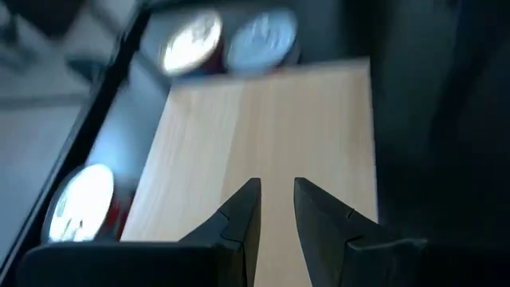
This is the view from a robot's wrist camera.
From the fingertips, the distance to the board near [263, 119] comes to 12.5 centimetres.
